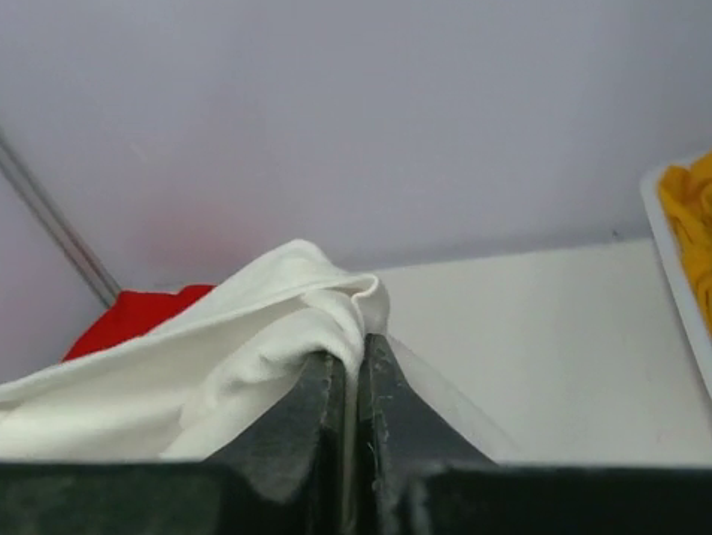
Give the depth of the surface at x=397, y=268 relative to the camera. Round it.
=> ~0.90 meters
Would you say the surface at x=547, y=235 is behind the surface at x=651, y=87, depth-wise, from the camera's view? Return a boolean.
=> true
Along the viewing direction, how far away is the surface at x=211, y=17? Round it.
=> ~0.74 meters
Determine the distance from the surface at x=651, y=87 to the surface at x=547, y=235. Round it.
=> ~0.22 meters
Find the distance between the surface at x=466, y=374 and the camera. Round it.
=> ~0.69 meters
Depth reading at the surface at x=157, y=18? Round it.
=> ~0.76 meters
